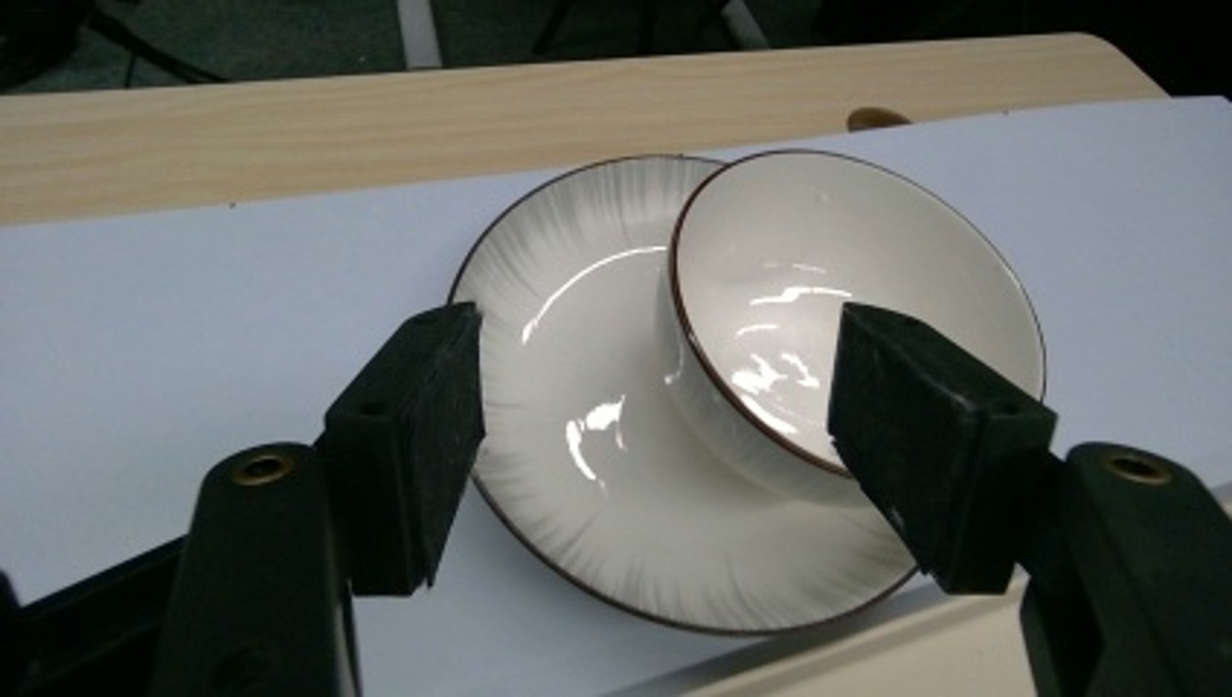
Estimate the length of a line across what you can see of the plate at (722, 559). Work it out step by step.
Real span ≈ 16.5 cm
Opposite edges: (534, 193), (747, 632)
Span in the image = √((747 - 534)² + (632 - 193)²) = 488 px
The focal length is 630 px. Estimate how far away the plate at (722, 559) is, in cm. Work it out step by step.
Distance from the camera = focal length × real span / span in the image = 630 × 16.5 / 488 = 21.3 cm
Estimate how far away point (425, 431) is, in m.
0.07
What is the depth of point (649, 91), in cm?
35.9
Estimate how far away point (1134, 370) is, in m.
0.28
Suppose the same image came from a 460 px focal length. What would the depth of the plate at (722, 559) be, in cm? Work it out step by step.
Distance from the camera = focal length × real span / span in the image = 460 × 16.5 / 488 = 15.6 cm
